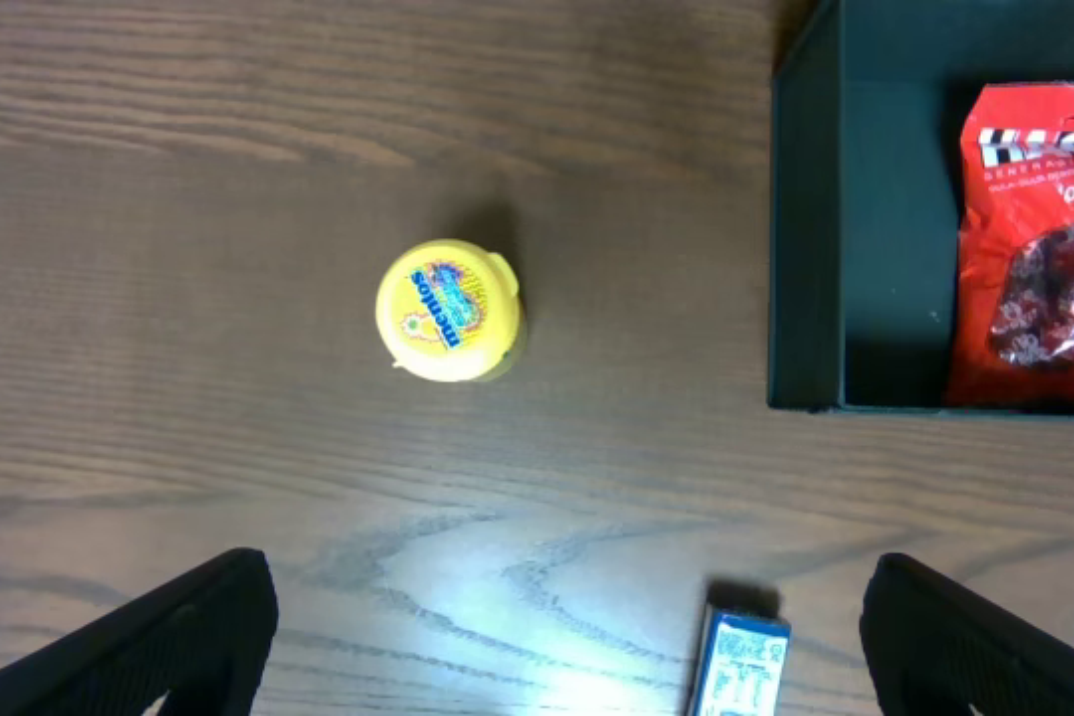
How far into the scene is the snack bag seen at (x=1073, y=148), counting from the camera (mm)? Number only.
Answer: 301
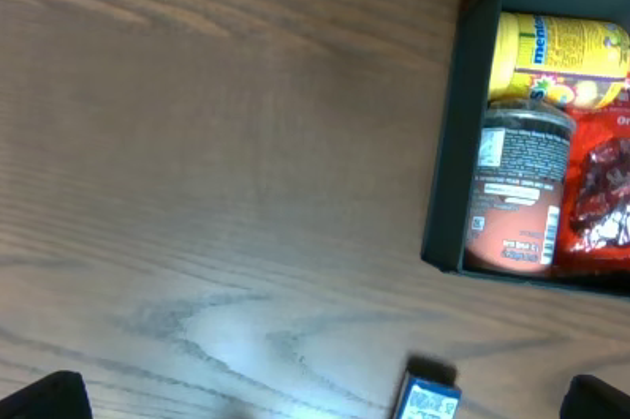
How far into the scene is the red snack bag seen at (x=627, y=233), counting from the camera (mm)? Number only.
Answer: 335
